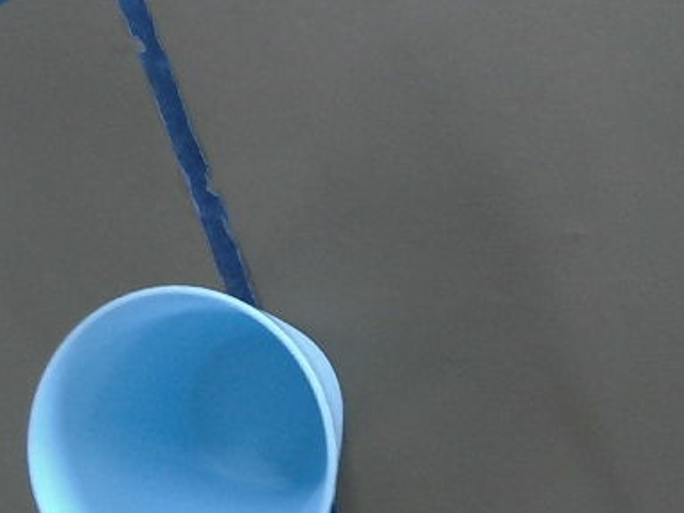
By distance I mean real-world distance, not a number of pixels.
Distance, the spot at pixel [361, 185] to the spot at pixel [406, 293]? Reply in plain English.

Between the spot at pixel [361, 185] and the spot at pixel [406, 293], the distance is 38 millimetres.

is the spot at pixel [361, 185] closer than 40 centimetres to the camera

Yes.

